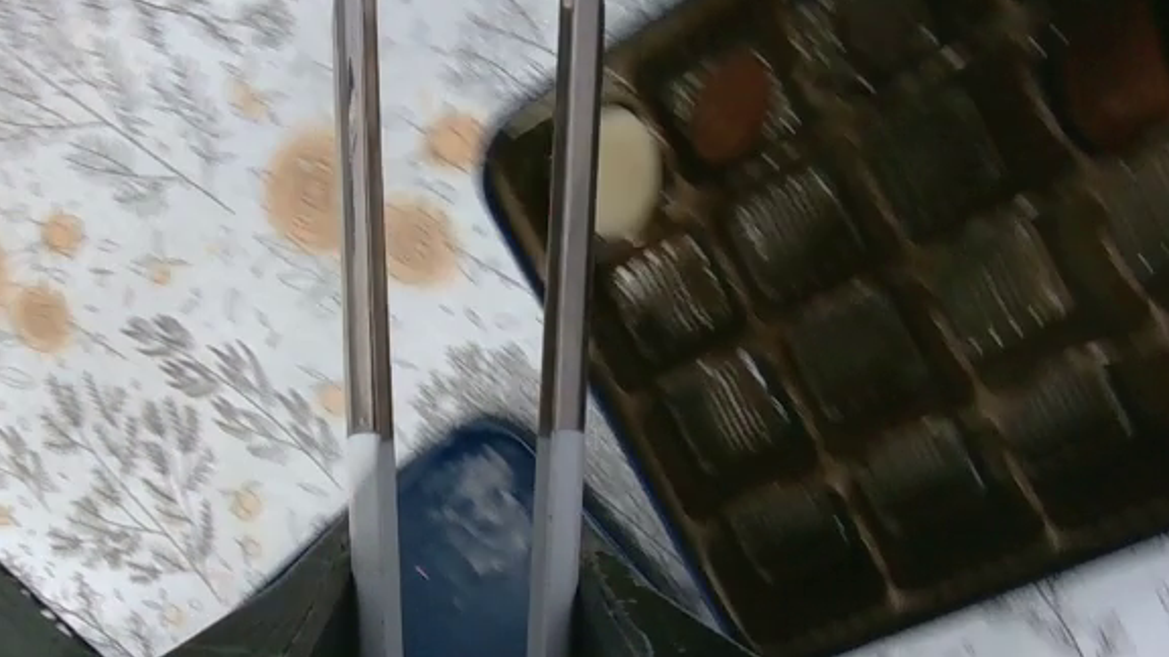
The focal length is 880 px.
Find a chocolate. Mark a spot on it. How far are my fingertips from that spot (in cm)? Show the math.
Where the fingertips would meet: pixel (466, 535), depth ≈ 14.9 cm
Chocolate: pixel (1117, 78), depth ≈ 21.6 cm
Ahead = object depth − fingertip depth = 21.6 − 14.9 = 6.7 cm
Right of the fingertips ≈ 16.2 cm
Down from the fingertips ≈ -10.5 cm
Straight-line distance = √(ahead² + right² + down²) = √(6.7² + 16.2² + (-10.5)²) = 20.4 cm
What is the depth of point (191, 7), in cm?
32.2
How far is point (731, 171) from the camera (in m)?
0.273
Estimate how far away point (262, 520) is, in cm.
36.1
